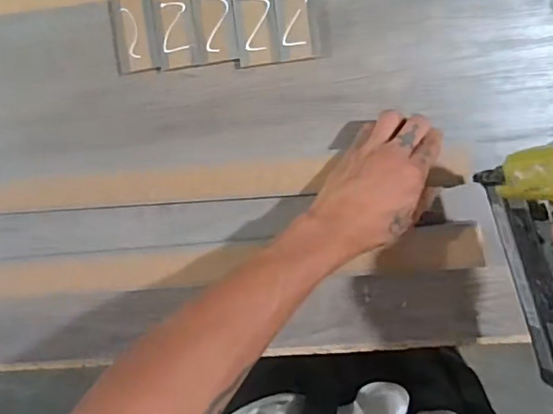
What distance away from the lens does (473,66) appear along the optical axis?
0.480m

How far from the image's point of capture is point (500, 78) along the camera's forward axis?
481 millimetres

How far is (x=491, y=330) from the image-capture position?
1.658 feet

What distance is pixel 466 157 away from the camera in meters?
0.480

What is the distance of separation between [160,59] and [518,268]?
0.362 metres

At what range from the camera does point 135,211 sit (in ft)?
1.568

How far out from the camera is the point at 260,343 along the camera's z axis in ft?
1.204

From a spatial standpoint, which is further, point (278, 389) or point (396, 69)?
point (278, 389)

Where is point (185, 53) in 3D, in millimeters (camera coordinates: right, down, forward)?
(-92, -153, 465)

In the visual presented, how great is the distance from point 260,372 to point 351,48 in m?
0.359

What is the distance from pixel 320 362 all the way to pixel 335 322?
101 mm

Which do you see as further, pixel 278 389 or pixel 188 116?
pixel 278 389

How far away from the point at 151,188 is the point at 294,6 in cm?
22.8

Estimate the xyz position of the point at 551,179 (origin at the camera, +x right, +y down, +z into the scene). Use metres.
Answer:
(0.179, -0.022, 0.355)

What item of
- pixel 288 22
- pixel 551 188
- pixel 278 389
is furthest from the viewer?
pixel 278 389

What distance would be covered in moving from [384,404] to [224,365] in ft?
0.720

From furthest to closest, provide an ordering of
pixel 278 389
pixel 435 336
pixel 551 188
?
1. pixel 278 389
2. pixel 435 336
3. pixel 551 188

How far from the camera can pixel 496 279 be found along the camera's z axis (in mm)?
499

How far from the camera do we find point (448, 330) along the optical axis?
1.677ft

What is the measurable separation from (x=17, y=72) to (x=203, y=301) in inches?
12.20

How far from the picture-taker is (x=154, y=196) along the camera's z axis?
476mm

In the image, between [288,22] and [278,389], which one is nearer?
[288,22]

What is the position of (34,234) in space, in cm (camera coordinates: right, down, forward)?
(-25.8, 2.9, 49.4)
